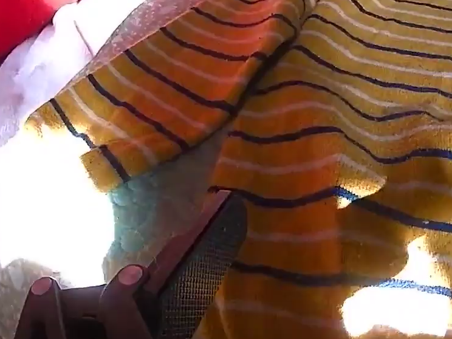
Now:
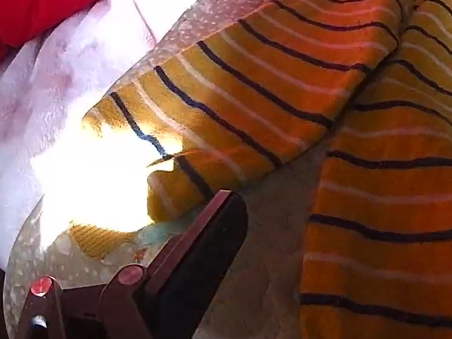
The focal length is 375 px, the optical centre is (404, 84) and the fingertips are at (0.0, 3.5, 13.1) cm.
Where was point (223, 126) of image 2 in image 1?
[141, 118]
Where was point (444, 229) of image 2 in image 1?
[319, 190]
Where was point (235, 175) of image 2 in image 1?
[146, 158]
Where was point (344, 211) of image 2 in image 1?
[237, 182]
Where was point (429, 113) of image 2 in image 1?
[318, 90]
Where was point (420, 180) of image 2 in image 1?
[304, 149]
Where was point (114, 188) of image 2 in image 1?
[52, 178]
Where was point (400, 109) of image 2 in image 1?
[291, 88]
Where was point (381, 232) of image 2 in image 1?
[269, 199]
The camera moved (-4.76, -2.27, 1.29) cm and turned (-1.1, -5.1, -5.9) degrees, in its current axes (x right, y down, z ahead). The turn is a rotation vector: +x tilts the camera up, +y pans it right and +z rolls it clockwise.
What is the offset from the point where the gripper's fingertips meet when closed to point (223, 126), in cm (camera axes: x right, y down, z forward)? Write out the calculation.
Same point in image 1: (141, 118)
Lens distortion: large, but it has little effect on this depth
Corrected for the turn = (141, 118) rotated by (1.1, 5.1, 5.9) degrees = (187, 85)
Parallax in y = 85 - 126 = -41 px
Pixels from centre = 85 - 84 = 1 px
Depth = (focal length · move down - pixels from centre · move ahead) / parallax = (375 · (-2.27) - 1 · 1.29) / (-41) = (-851.25 - 1.29) / (-41) = -852.54 / (-41) = 20.8 cm
Right of the camera ≈ -11.0 cm
Down from the camera ≈ 2.5 cm
From the fingertips = (right, down, depth) - fingertips = (-11.0, 2.5, 20.8) - (0.0, 3.5, 13.1) = (-11.0, -1.0, 7.7) cm
Between the fingers? no
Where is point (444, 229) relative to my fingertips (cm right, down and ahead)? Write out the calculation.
Same point in image 1: (319, 190)
Lens distortion: small
Corrected for the turn = (319, 190) rotated by (1.1, 5.1, 5.9) degrees = (344, 173)
Parallax in x = 344 - 444 = -100 px
Pixels from centre = 344 - 404 = -60 px
Depth = (focal length · move right - pixels from centre · move ahead) / parallax = (375 · (-4.76) - (-60) · 1.29) / (-100) = (-1785 - (-77.4)) / (-100) = -1707.6 / (-100) = 17.1 cm
Right of the camera ≈ 1.9 cm
Down from the camera ≈ 7.0 cm
From the fingertips = (right, down, depth) - fingertips = (1.9, 7.0, 17.1) - (0.0, 3.5, 13.1) = (1.9, 3.5, 4.0) cm
Between the fingers? no
